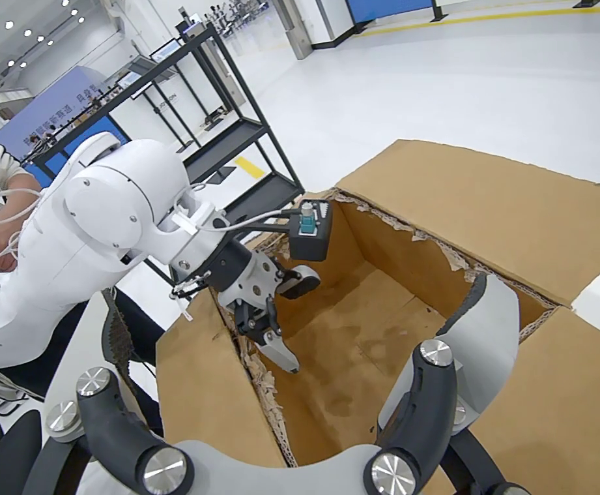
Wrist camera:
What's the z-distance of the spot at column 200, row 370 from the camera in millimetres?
roughly 334 millimetres
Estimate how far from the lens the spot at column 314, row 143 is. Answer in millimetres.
roughly 2603 millimetres
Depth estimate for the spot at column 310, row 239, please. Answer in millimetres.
roughly 285 millimetres
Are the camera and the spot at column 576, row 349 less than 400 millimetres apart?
yes
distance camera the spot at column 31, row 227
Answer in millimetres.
roughly 292 millimetres
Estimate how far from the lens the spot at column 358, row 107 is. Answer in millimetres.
roughly 2682 millimetres
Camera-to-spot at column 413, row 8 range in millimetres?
roughly 3458 millimetres
